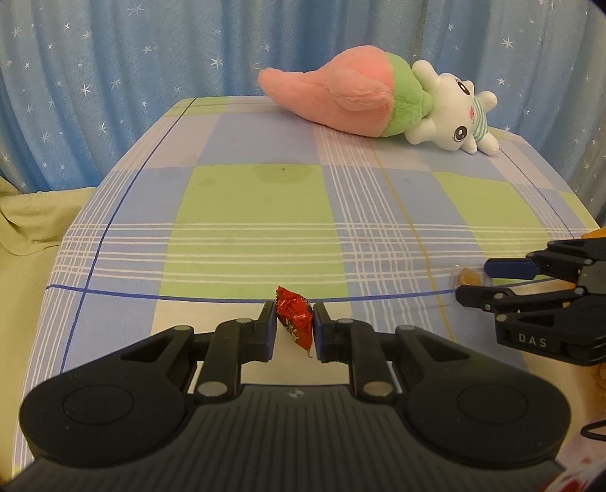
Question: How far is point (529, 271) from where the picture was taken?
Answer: roughly 169 mm

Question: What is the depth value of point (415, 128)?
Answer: roughly 346 mm

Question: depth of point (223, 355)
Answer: roughly 76 mm

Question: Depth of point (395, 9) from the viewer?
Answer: roughly 355 mm

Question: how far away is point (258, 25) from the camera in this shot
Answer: roughly 431 mm

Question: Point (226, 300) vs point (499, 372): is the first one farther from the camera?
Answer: yes

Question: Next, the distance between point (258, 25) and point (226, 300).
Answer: roughly 518 mm

